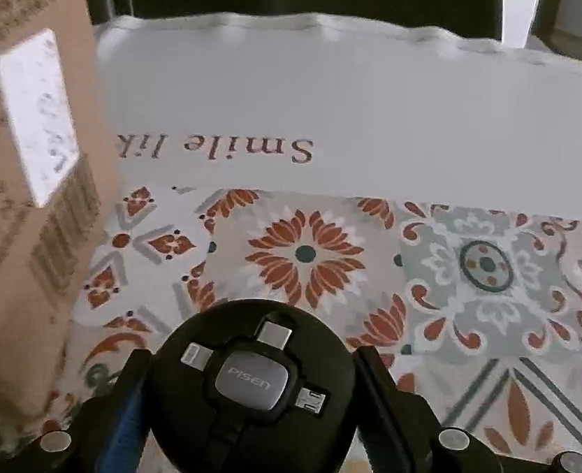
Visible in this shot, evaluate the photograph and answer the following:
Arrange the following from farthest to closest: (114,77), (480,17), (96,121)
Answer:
(480,17), (114,77), (96,121)

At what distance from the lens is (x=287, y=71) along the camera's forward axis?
13.04 inches

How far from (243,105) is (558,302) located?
234 mm

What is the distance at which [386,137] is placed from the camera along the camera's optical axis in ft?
0.88

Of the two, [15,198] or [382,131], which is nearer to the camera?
[15,198]

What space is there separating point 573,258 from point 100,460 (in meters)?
0.24

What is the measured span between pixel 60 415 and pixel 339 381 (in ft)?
0.37

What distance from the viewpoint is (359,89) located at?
1.028 ft

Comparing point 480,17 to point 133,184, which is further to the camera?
point 480,17

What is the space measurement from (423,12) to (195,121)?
44.6 cm

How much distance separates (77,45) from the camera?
149 mm

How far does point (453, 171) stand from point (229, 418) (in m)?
0.21

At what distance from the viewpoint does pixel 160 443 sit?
0.294 ft

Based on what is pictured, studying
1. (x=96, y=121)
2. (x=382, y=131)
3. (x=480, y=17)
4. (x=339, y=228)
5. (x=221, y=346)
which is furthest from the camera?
(x=480, y=17)

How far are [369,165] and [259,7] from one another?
0.46 m

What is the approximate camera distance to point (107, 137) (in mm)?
193

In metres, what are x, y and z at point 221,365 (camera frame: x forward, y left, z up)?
(0.095, 0.016, -0.029)

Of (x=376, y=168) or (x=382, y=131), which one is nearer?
(x=376, y=168)

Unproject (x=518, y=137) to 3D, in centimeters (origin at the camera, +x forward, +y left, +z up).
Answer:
(28.4, -17.0, 7.3)

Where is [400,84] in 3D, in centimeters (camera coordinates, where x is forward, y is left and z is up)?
(32.3, -8.9, 12.1)

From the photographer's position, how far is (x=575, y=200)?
0.785 feet

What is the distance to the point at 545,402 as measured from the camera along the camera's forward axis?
5.89 inches

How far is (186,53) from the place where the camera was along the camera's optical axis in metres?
0.36
